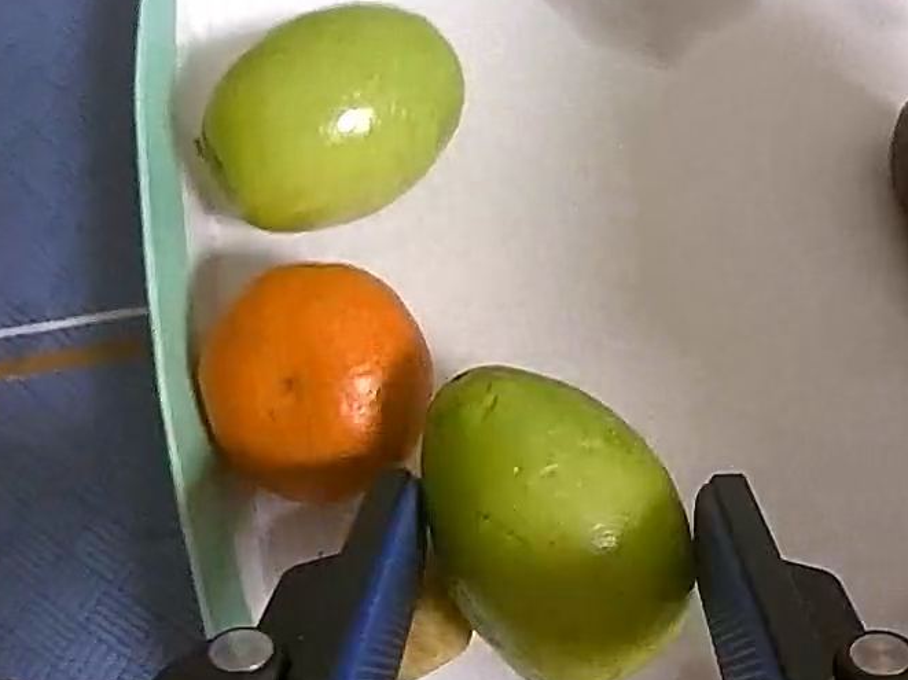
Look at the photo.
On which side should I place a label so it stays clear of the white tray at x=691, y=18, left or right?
left
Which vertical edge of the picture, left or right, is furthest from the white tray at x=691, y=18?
left
